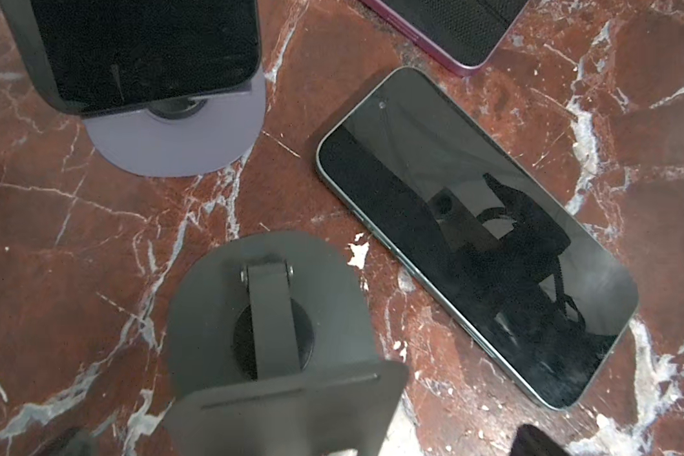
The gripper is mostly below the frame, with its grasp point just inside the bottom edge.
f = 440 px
Operator: The dark phone at pixel (478, 233) closer than 5 cm to the fingertips? Answer yes or no.
Robot: No.
Operator: Fingertips: closer than 20 cm to the empty black phone stand at pixel (276, 348)? Answer yes or no.
Robot: Yes.
Operator: If the end effector should aim straight at the purple stand at pixel (176, 146), what in-plane move is needed? Answer in a sentence.
Robot: The planar move that aligns the end effector with the purple stand at pixel (176, 146) is 5.7 cm left and 2.1 cm up.
Operator: distance camera the purple stand at pixel (176, 146)
Answer in a sentence.
Robot: The z-distance from the camera to the purple stand at pixel (176, 146) is 19.5 cm.
